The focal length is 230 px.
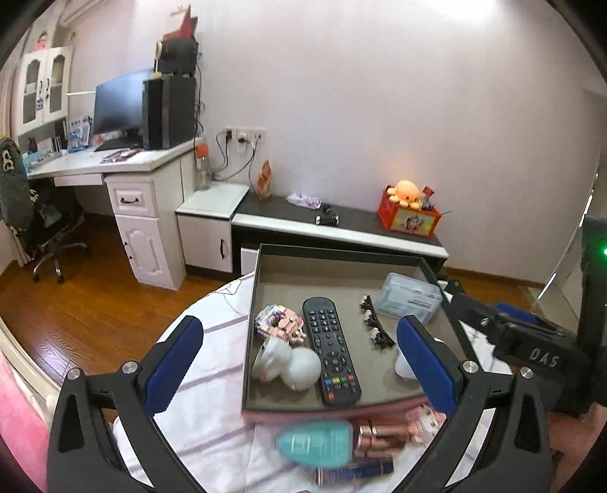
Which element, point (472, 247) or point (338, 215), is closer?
point (338, 215)

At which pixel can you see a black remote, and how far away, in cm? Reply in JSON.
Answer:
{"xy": [331, 349], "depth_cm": 26.2}

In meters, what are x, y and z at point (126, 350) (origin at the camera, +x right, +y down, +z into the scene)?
(-0.828, 0.490, 0.827)

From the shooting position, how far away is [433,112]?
1013mm

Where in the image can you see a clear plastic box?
(412,298)

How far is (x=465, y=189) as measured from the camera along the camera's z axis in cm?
126.1

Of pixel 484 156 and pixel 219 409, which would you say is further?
pixel 484 156

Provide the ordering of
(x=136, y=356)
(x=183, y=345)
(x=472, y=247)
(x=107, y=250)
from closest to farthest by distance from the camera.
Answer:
(x=183, y=345), (x=136, y=356), (x=107, y=250), (x=472, y=247)

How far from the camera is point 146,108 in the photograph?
77.7cm

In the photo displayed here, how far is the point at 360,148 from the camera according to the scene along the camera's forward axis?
1206mm

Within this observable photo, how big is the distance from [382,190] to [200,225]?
3.489 ft

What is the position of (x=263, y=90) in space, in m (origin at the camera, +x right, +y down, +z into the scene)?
(-0.182, -0.856, 1.041)

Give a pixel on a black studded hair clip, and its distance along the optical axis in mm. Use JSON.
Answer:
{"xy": [376, 322], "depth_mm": 304}

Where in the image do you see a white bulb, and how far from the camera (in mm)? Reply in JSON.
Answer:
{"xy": [292, 362], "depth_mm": 215}

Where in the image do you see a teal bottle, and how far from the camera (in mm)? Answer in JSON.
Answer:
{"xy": [319, 442], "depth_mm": 160}

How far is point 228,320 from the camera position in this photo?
0.965ft

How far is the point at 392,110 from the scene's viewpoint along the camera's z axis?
1054 millimetres

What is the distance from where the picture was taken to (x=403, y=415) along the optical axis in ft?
0.646

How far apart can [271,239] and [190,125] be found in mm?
780

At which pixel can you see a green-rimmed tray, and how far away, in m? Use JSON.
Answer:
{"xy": [342, 252], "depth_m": 0.363}

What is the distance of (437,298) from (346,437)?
234mm

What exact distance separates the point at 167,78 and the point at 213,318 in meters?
1.069

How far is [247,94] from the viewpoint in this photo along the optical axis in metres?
1.055
